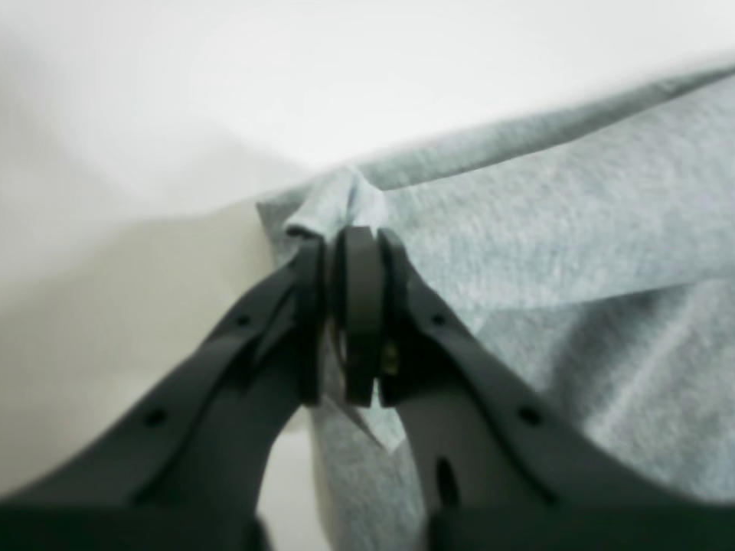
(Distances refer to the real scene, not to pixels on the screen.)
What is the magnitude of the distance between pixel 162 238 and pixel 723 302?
231 millimetres

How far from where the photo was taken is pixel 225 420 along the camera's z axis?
0.226 feet

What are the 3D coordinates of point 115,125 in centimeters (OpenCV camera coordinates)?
(-10.4, -6.2, 16.7)

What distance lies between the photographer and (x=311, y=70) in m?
0.169

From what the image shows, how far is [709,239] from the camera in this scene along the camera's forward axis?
6.30 inches

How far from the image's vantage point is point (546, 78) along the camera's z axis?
0.172 meters

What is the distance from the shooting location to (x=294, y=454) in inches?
6.68

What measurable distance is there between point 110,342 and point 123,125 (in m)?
0.090

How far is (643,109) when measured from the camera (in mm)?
173

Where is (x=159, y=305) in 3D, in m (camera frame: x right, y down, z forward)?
(-0.086, 0.012, 0.167)

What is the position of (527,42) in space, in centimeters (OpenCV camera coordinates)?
(6.4, -9.4, 17.1)

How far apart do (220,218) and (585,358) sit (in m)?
0.160

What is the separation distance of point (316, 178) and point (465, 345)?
0.111 metres

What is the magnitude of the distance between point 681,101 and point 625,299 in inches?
3.18

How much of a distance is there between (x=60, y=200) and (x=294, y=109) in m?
0.104

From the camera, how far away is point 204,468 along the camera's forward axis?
0.062 meters

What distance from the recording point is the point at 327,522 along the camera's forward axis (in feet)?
0.558

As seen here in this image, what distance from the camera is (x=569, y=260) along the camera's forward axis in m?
0.157
